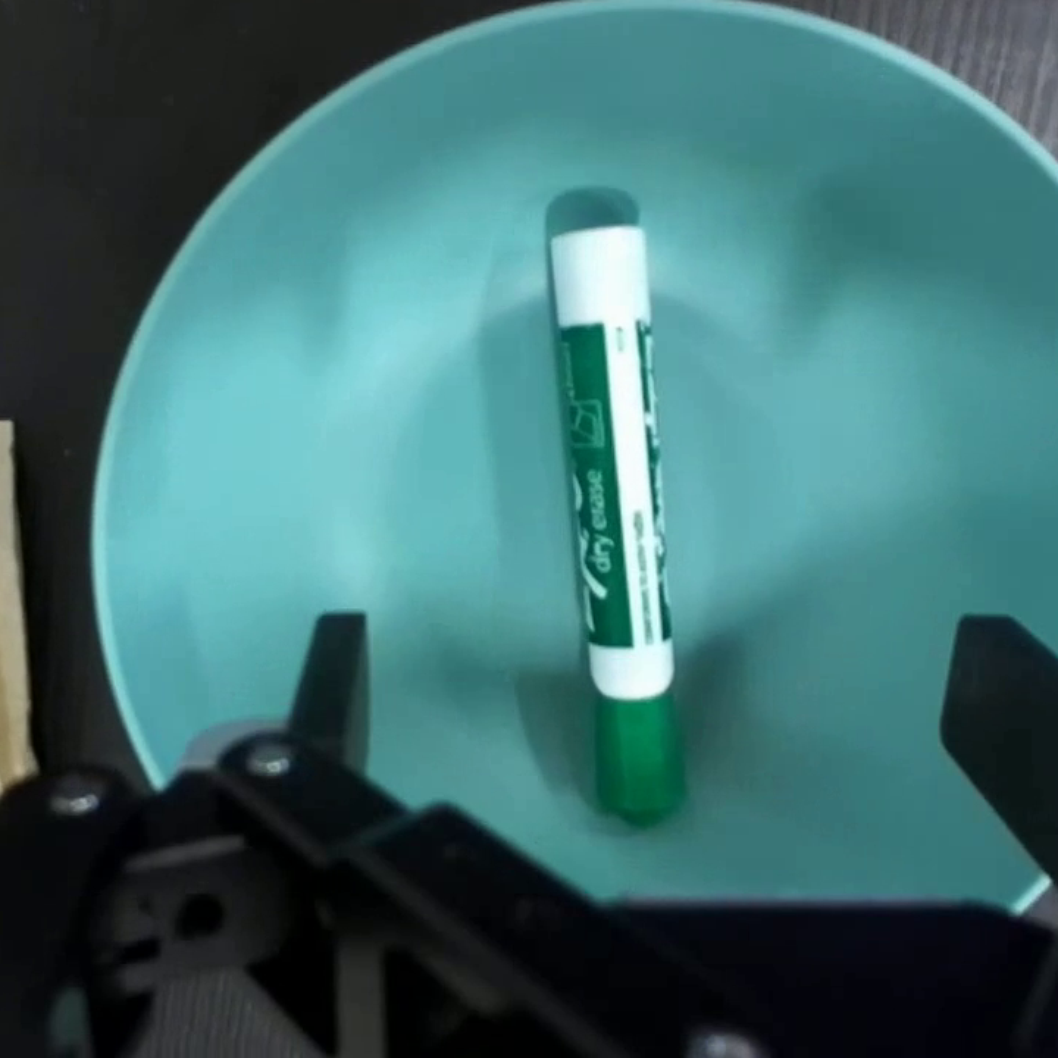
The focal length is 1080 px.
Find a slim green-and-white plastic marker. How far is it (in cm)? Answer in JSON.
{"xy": [616, 472], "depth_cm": 21.2}
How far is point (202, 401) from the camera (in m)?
0.190
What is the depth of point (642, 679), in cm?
22.1
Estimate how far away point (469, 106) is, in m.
0.171
